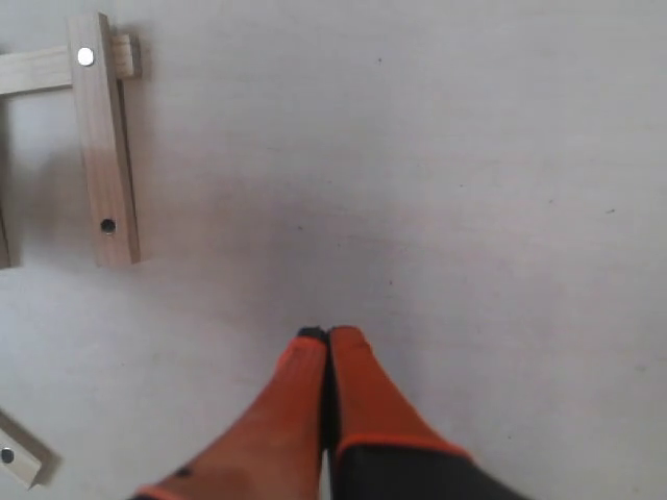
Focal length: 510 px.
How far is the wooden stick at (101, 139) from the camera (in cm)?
23.2
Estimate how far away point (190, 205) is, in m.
0.237
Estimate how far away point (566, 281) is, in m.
0.205
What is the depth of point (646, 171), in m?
0.198
